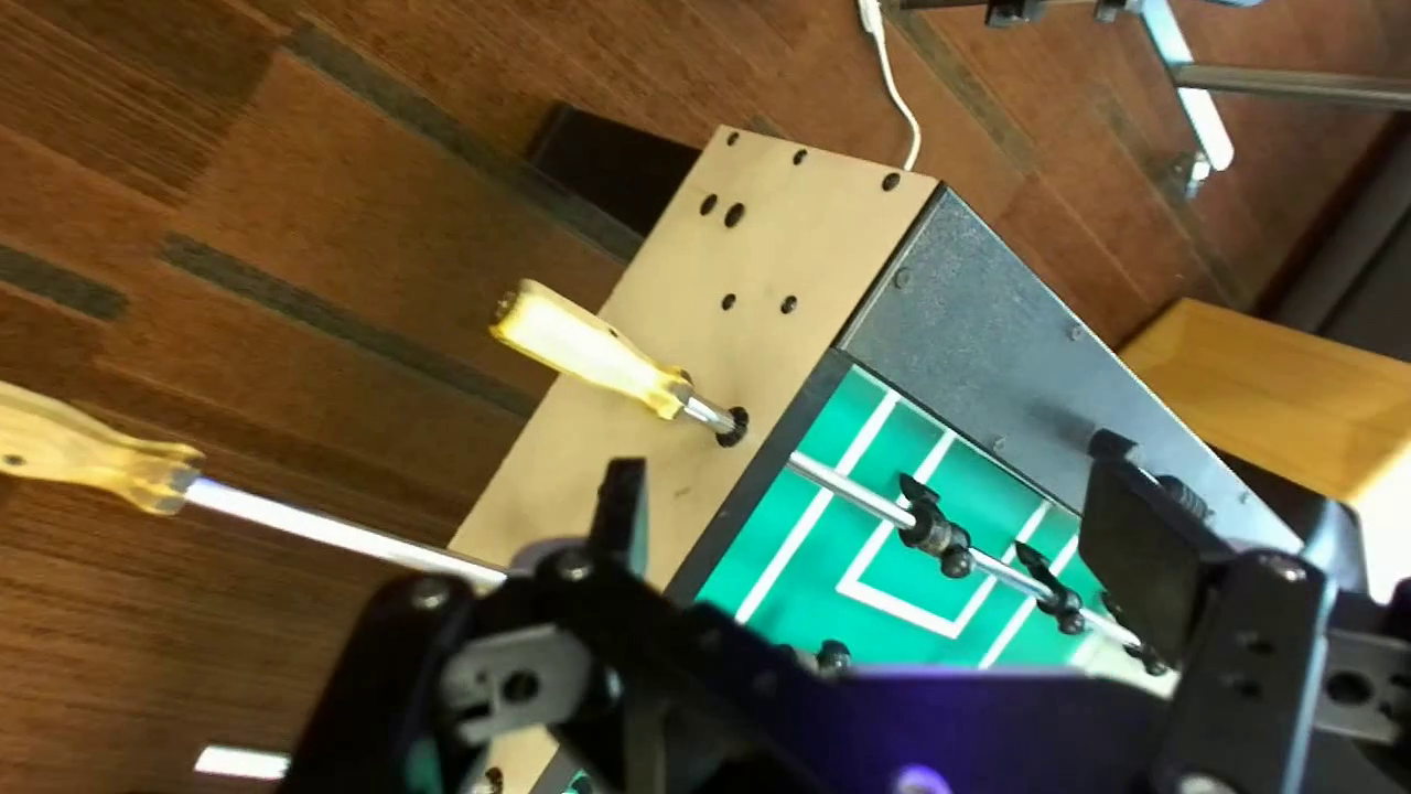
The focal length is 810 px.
Distance of the handle at (546, 326) from the lens?
Answer: Along the camera's viewing axis, the handle at (546, 326) is 43.2 cm out.
How wide is the handle at (546, 326), so I know how far to open the claw?
Answer: A grasp on the handle at (546, 326) requires a jaw opening of about 3.3 cm.
How much length does the handle at (546, 326) have?
Answer: Taking its longest dimension, the handle at (546, 326) measures about 12.8 cm.
